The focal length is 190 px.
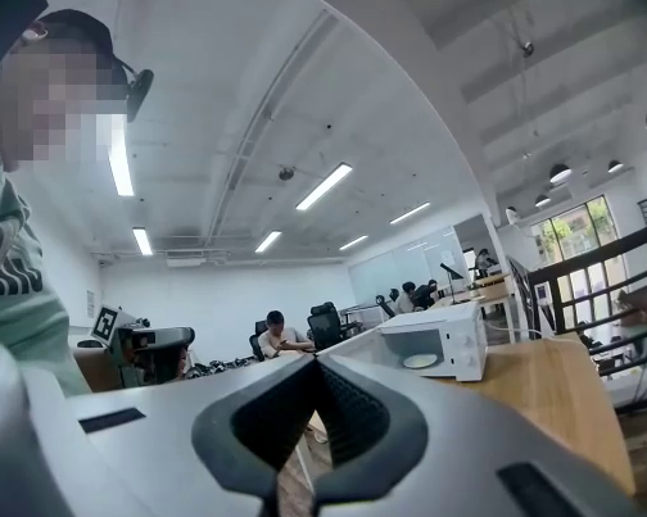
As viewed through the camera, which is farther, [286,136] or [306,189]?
[306,189]

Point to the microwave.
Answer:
(439, 343)

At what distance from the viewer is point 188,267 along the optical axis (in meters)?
4.75

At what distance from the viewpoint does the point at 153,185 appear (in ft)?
8.10

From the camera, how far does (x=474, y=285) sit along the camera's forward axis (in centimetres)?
210.6

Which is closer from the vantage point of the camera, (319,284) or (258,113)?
(258,113)

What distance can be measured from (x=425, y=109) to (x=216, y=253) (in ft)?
18.35

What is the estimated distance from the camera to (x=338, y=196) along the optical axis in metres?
4.86

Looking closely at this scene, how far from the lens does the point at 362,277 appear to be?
6786 millimetres

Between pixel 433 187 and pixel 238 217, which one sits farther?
pixel 433 187

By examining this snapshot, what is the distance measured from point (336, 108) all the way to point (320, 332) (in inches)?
134.89

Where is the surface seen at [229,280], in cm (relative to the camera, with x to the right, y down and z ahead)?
(-275.1, 62.7, 529.6)

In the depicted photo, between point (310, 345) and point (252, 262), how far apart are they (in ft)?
13.01

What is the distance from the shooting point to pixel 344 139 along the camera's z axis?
3.02 metres

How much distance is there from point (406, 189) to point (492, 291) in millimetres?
4081

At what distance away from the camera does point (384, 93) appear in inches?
86.90

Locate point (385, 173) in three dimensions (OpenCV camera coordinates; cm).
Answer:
(146.8, -200.3, 429.3)

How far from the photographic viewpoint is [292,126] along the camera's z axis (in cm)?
252.2
